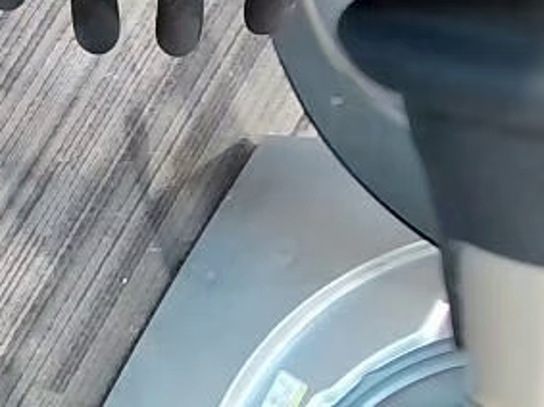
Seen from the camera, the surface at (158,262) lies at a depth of 62 centimetres.
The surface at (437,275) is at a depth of 43 centimetres.
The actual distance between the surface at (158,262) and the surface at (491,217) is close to 58 centimetres.
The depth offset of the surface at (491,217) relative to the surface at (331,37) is -32 centimetres.
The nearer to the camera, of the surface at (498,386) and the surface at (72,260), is the surface at (498,386).
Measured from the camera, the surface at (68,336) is 58 centimetres away.
